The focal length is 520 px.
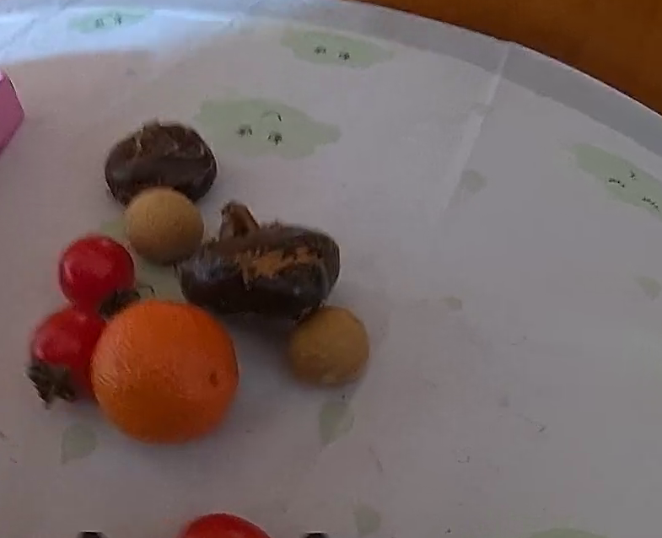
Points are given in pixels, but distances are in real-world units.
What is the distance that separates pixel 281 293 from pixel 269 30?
23.6 cm

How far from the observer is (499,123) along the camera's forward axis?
0.259 m

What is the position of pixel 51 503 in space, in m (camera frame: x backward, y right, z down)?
(-0.120, -0.079, 0.065)

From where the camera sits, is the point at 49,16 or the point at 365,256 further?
the point at 49,16

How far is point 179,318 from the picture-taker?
0.422ft

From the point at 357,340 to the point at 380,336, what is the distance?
0.89 inches

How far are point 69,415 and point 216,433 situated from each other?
0.047 m

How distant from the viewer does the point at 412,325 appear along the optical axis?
17.2 centimetres

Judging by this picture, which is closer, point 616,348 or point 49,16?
point 616,348

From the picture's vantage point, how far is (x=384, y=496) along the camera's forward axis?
0.134 meters

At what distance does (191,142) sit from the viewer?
0.197 meters

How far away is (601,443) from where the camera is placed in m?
0.152

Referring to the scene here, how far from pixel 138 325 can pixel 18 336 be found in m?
0.066

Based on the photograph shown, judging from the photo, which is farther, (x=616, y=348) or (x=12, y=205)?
(x=12, y=205)

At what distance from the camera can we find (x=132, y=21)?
1.064ft

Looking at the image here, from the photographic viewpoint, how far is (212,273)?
0.465ft

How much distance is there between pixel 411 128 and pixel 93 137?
5.97 inches

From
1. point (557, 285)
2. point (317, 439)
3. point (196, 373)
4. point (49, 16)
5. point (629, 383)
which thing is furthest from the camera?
point (49, 16)

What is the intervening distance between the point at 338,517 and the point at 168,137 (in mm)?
153

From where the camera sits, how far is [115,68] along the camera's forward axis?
277 mm

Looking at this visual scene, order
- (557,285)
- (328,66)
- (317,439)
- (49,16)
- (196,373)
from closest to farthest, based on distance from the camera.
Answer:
(196,373) < (317,439) < (557,285) < (328,66) < (49,16)

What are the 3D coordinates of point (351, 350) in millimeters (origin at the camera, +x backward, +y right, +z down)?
(-146, 6, 23)

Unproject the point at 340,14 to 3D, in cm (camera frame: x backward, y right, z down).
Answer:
(-33.4, 1.6, -17.9)
